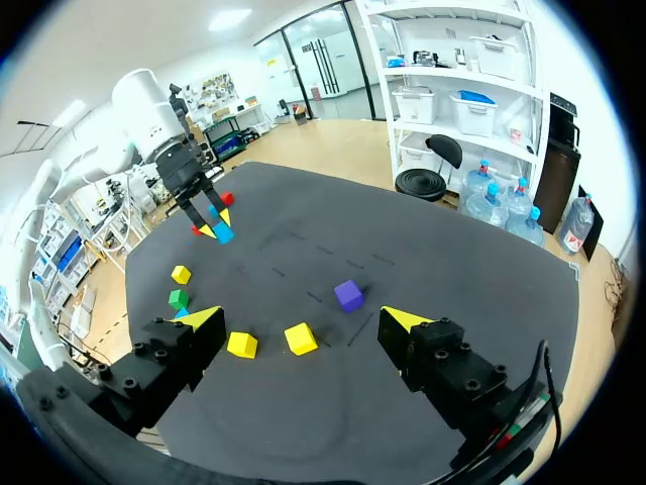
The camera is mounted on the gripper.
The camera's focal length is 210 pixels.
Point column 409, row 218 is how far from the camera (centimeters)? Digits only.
38.2
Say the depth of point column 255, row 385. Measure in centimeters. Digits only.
23.3
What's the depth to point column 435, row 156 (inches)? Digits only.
49.8
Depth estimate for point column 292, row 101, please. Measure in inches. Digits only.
167.1
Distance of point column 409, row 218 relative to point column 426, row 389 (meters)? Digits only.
0.374
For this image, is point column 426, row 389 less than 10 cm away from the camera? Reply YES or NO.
YES
